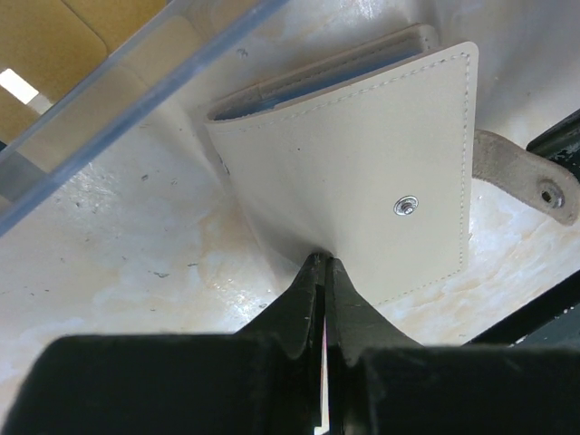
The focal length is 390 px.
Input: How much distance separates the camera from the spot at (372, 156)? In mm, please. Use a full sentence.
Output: Seen from the camera, the spot at (372, 156) lies at a depth of 119 mm.
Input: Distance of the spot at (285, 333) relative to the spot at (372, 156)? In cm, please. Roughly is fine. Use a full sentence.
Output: The straight-line distance between the spot at (372, 156) and the spot at (285, 333) is 6 cm.
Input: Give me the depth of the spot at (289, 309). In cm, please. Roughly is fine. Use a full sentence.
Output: The range from the camera to the spot at (289, 309) is 9 cm.
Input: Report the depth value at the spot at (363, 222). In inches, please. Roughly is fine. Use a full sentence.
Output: Seen from the camera, the spot at (363, 222) lies at a depth of 5 in.
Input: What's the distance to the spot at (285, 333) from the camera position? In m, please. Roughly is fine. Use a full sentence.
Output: Relative to the camera, the spot at (285, 333) sits at a depth of 0.08 m.
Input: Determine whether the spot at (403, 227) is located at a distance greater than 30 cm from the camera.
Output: No.
